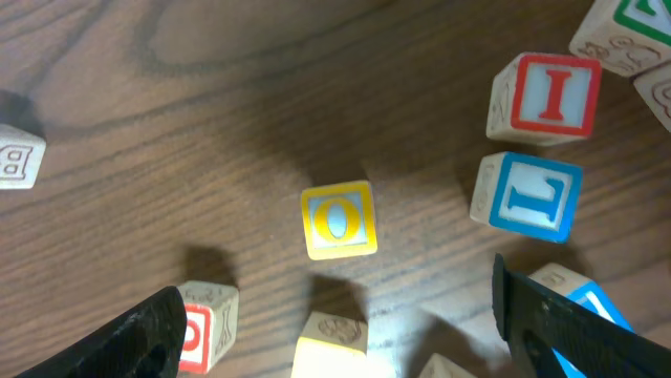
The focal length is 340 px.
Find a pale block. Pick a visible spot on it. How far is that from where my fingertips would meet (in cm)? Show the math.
Where the fingertips would meet: pixel (331, 312), depth ≈ 9.5 cm
Pale block: pixel (22, 146), depth ≈ 18.5 cm
Forward = object depth − fingertip depth = 18.5 − 9.5 = 9.0 cm
Right of the fingertips ≈ -17.0 cm
Down from the fingertips ≈ -5.7 cm
Distance = √(forward² + right² + down²) = √(9.0² + (-17.0)² + (-5.7)²) = 20.1 cm
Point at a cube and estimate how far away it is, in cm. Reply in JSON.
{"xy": [546, 85], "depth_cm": 13.1}
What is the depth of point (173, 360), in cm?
8.3
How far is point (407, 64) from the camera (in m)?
0.168
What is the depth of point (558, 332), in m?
0.067
